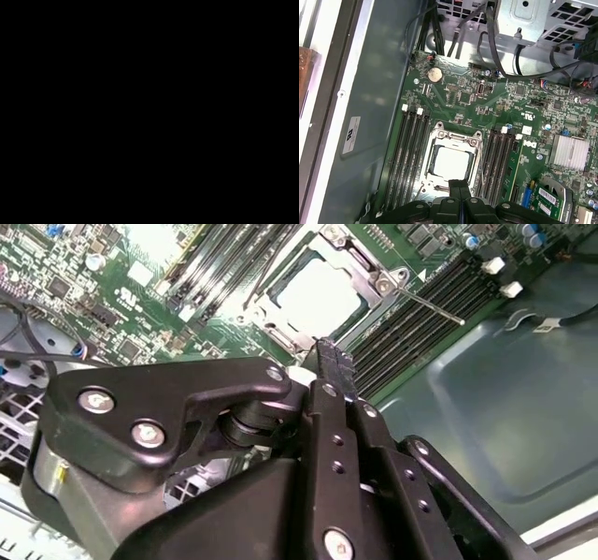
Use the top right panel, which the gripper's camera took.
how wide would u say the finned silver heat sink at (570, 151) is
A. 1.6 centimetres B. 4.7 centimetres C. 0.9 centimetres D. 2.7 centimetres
B.
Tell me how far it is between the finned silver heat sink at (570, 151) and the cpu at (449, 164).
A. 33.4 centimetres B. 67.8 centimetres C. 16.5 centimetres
C.
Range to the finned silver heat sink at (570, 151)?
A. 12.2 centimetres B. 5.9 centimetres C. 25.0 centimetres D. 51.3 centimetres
C.
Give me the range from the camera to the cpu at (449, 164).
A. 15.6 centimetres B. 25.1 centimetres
B.
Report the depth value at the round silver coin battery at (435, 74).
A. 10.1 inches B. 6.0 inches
A.
